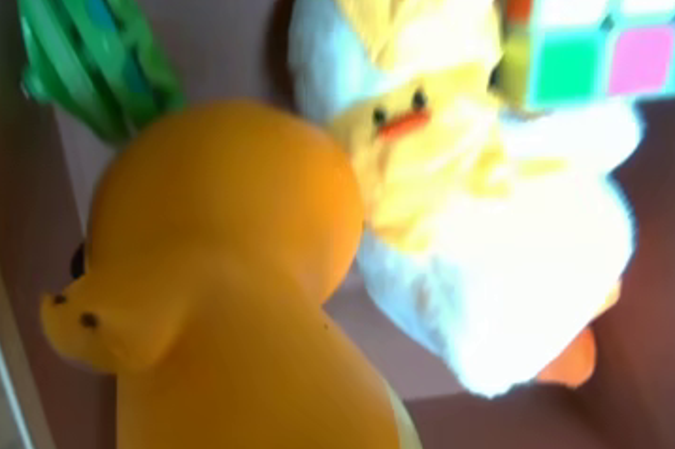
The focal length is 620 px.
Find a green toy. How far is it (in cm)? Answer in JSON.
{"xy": [95, 57], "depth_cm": 14.6}
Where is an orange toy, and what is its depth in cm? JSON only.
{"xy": [236, 349], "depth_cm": 9.4}
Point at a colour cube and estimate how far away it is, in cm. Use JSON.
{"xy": [632, 29], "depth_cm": 14.6}
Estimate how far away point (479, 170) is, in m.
0.151
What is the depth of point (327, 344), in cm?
9.8
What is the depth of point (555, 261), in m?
0.157
